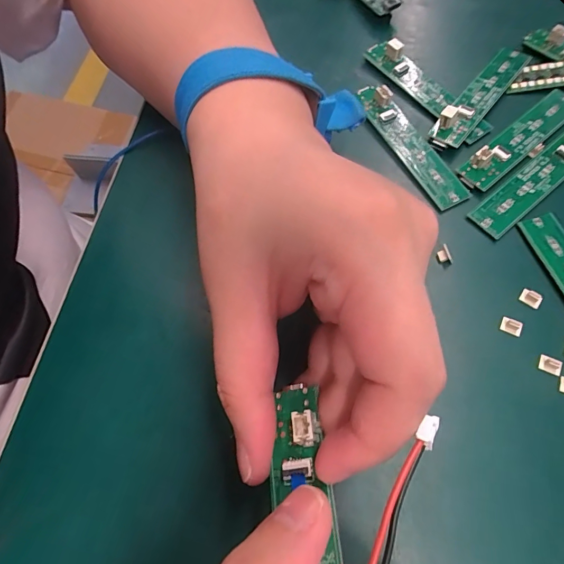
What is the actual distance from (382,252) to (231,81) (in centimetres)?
8.9

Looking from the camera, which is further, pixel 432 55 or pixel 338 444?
pixel 432 55

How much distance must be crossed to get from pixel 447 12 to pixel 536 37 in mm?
56

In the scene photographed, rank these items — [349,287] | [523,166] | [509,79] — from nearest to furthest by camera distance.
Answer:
[349,287], [523,166], [509,79]

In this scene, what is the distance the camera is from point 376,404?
3.52 inches

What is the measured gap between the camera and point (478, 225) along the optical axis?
17.8 cm

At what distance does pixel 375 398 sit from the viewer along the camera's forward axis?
9.0cm

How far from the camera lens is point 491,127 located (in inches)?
7.80

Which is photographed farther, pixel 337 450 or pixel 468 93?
pixel 468 93

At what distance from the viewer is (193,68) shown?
5.70 inches

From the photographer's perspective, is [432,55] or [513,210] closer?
[513,210]

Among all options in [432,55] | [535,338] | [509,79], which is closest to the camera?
[535,338]

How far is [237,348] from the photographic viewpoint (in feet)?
0.36

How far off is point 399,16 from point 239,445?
0.834 ft

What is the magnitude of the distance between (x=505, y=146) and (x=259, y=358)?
164 mm

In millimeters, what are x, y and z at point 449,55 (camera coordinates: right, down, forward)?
(96, -129, 222)

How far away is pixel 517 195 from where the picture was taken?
0.18 m

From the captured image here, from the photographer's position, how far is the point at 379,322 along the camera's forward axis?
88 mm

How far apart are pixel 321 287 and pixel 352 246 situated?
1.3 centimetres

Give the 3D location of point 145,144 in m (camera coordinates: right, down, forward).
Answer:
(-0.072, -0.073, 0.211)

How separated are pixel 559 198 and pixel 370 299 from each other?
0.488ft

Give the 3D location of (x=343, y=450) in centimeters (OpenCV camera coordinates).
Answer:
(1.5, 4.2, 9.9)

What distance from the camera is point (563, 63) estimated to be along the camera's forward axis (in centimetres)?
20.8
